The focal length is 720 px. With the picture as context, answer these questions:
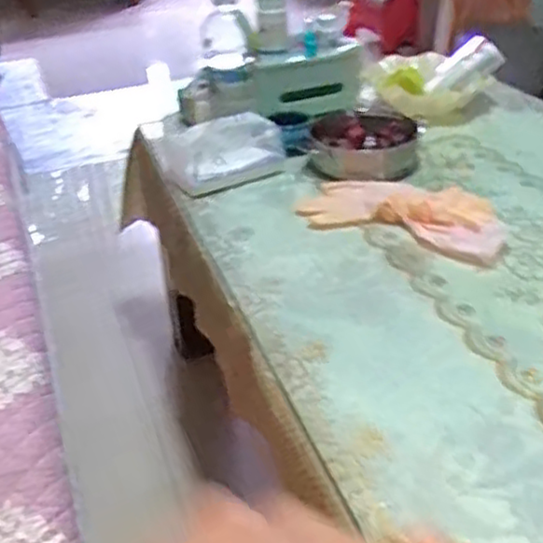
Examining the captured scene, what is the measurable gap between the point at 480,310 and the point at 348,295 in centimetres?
14.2

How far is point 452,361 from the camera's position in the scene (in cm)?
71.0

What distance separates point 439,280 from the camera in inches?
32.09

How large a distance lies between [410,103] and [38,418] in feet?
2.63

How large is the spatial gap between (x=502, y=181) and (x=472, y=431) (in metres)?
0.55

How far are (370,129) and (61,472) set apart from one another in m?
0.69

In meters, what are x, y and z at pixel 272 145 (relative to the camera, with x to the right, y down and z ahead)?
(0.002, -0.195, 1.099)

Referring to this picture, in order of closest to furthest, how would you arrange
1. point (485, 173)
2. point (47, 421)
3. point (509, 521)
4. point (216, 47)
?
point (509, 521) → point (47, 421) → point (485, 173) → point (216, 47)

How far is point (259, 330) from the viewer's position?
2.478ft

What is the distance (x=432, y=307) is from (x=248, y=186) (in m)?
0.39

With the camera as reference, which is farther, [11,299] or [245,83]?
[245,83]

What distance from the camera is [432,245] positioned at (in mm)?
884

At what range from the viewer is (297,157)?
1122mm

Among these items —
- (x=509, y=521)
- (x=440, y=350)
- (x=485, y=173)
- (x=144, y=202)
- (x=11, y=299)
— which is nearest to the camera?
(x=509, y=521)

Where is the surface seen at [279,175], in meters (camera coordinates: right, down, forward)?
(0.012, -0.146, 1.091)

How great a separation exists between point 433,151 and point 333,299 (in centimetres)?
44.5

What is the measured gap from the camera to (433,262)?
848 mm

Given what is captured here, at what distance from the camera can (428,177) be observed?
3.556 ft

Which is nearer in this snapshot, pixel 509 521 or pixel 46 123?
pixel 509 521

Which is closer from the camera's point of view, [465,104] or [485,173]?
[485,173]

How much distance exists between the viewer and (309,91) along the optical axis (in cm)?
126.7

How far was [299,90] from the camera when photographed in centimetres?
125.3

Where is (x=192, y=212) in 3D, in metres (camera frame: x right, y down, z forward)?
(-0.112, -0.084, 1.011)
